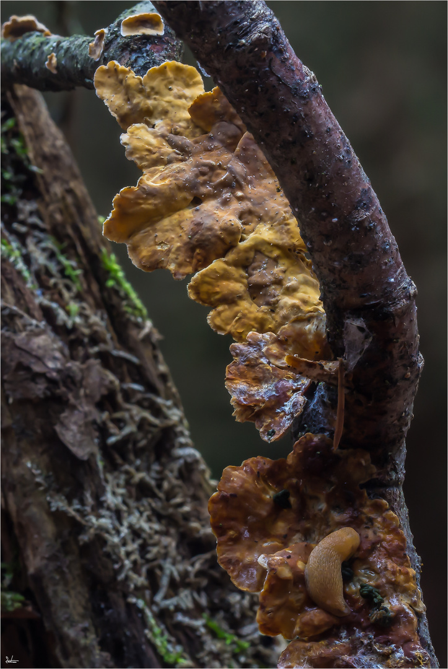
Input: Please determine how far apart the shelf fungus on branch at (217, 233) and point (311, 231) are.
Output: 1.2 inches
Input: Pick the nearer of point (20, 402) and the shelf fungus on branch at (217, 233).
Output: The shelf fungus on branch at (217, 233)
Input: Please tell me the depth of the slug at (330, 570) as seen from the camera.
Output: 5.6 inches
Input: how far is the slug at (330, 570) from the fungus cap at (309, 516) in real life
Output: 0.7 inches
Input: what is distance between point (20, 402) and point (349, 247)
Output: 6.2 inches
Input: Estimate how far from the lens the fungus cap at (309, 516) is.
Output: 6.2 inches
Input: Point (349, 247) is how far from the camera?
Output: 5.5 inches
